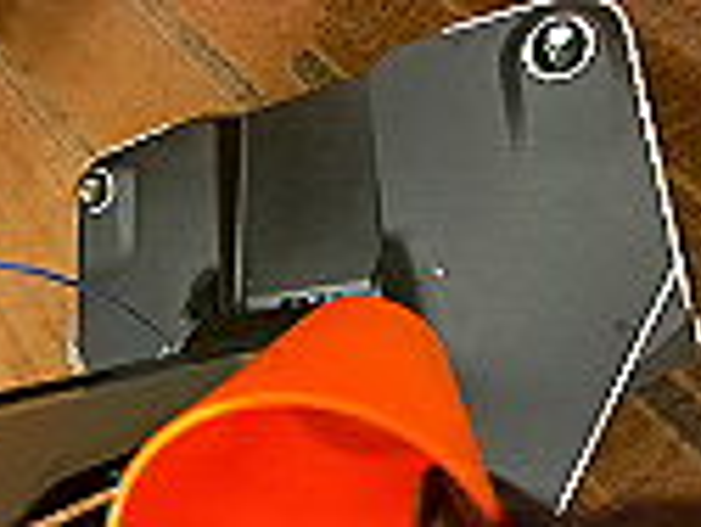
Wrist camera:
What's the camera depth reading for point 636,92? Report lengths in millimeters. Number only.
387
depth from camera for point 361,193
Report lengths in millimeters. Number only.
513
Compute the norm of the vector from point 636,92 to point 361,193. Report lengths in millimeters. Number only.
257
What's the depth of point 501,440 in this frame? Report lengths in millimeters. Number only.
396
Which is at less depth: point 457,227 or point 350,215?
point 457,227
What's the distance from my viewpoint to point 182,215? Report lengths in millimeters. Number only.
589
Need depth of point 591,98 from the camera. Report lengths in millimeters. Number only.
400
